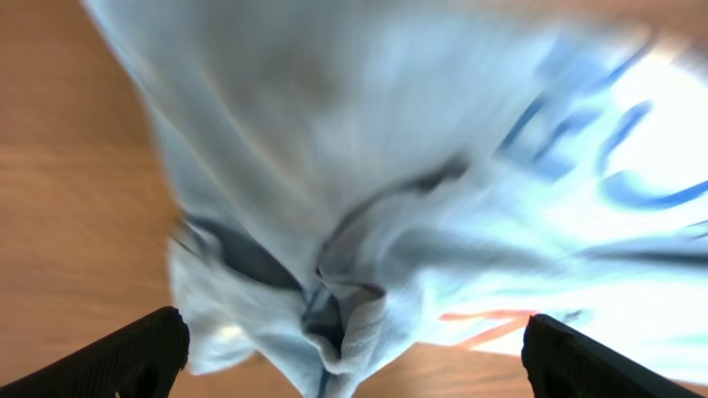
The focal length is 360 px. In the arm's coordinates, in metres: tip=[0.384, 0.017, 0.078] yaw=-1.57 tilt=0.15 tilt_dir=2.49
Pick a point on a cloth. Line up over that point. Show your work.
Cloth: pixel (414, 181)
Going straight down, the gripper lands at: (370, 173)
Gap right in the image ≈ 0.020 m
Gap up in the image ≈ -0.003 m
Image right, in the arm's axes = (cos(yaw), sin(yaw)) = (cos(-1.57), sin(-1.57)) = (0.001, -1.000)
Image up, in the arm's axes = (-sin(yaw), cos(yaw)) = (1.000, 0.001)
Move = gap right * image right + gap up * image up = 0.020 * (0.001, -1.000) + (-0.003) * (1.000, 0.001) = (-0.003, -0.020) m
Goal = tip + move = (0.384, 0.017) + (-0.003, -0.020) = (0.381, -0.003) m
Length of the move = sqrt((-0.003)^2 + (-0.020)^2) = 0.02022 m
Lined up before the move (within 0.02 m)? 0.02022 >= 0.02, so no
